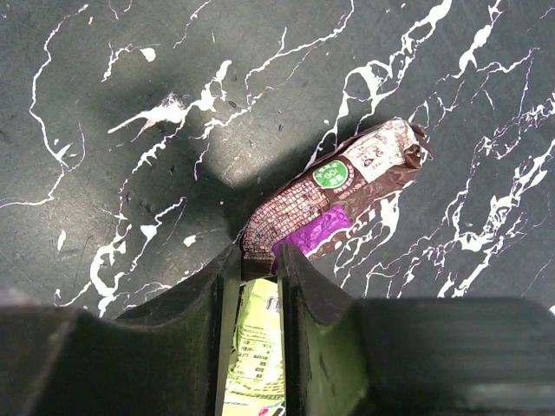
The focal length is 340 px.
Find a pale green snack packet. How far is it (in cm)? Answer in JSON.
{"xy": [255, 386], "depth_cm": 19.5}
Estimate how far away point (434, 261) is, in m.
0.239
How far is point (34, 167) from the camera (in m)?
0.148
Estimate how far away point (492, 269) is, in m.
0.260
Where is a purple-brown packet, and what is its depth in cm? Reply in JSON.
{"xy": [316, 211], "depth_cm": 15.7}
